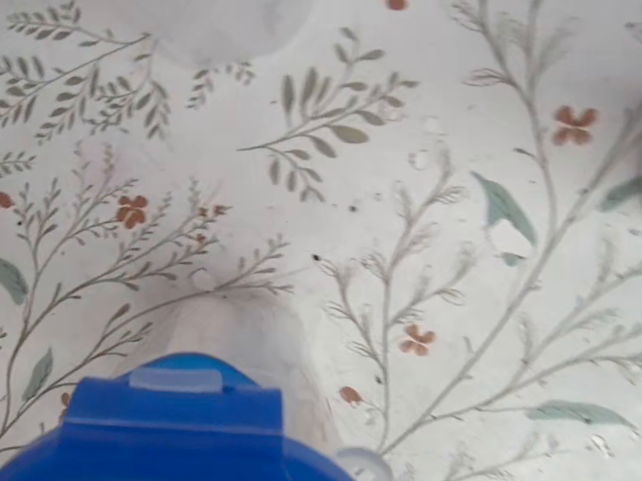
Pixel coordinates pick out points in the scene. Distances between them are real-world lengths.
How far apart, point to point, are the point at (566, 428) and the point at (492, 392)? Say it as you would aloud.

three centimetres

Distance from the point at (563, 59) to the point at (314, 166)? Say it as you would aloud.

nine centimetres

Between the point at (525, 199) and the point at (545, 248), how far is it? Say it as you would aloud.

two centimetres

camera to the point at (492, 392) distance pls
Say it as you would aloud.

twenty-two centimetres

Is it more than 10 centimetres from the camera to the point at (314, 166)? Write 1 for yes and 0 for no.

1

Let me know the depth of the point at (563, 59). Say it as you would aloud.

twenty-one centimetres

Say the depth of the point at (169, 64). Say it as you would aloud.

twenty-two centimetres

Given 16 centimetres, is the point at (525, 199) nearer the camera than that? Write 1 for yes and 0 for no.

0

